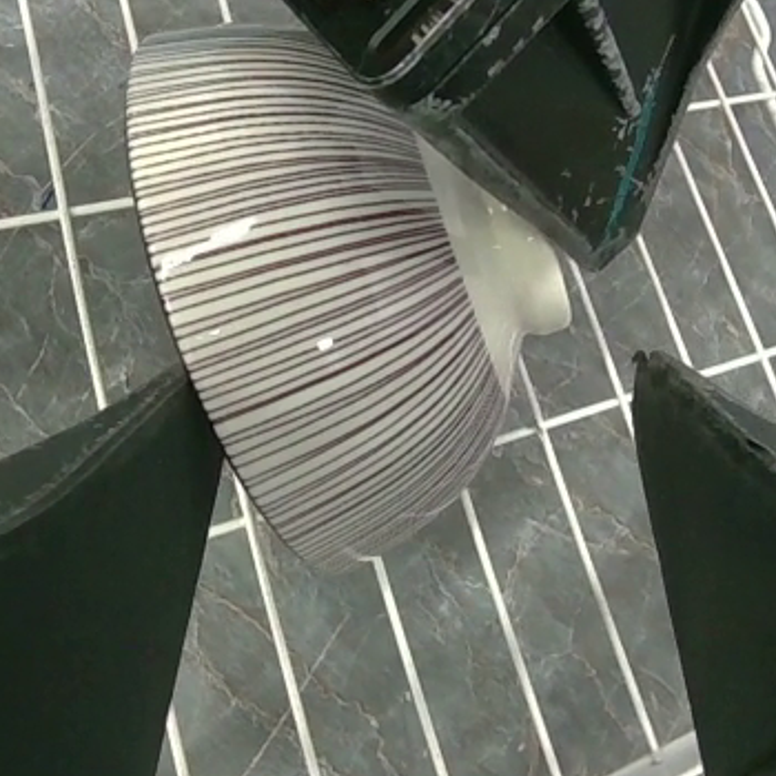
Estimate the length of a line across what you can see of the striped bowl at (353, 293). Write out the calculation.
Actual span ~ 7.4 cm
Opposite edges: (129, 141), (486, 454)
Apparent span = sqrt((486 - 129)**2 + (454 - 141)**2) = 475 px
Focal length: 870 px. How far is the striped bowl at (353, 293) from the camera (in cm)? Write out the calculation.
Distance from the camera = focal length * actual span / apparent span = 870 * 7.4 / 475 = 13.6 cm
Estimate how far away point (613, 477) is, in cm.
28.1
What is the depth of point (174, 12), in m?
0.291
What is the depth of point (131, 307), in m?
0.252
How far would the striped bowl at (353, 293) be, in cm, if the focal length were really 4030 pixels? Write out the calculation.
Distance from the camera = focal length * actual span / apparent span = 4030 * 7.4 / 475 = 62.8 cm
